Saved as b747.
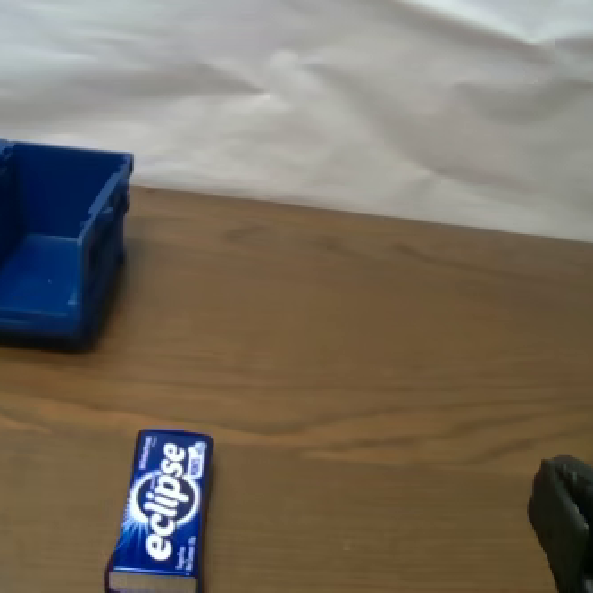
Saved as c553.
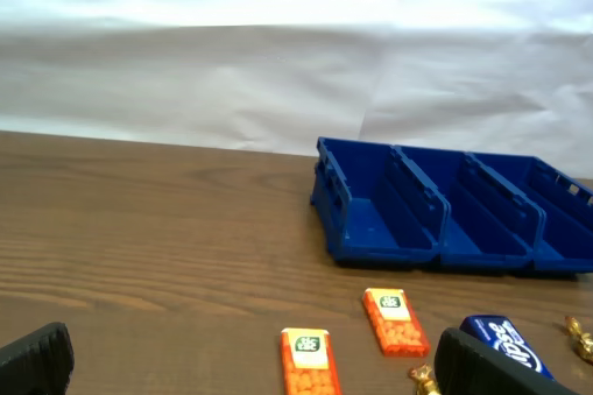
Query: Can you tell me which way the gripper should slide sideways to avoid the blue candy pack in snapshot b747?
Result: right
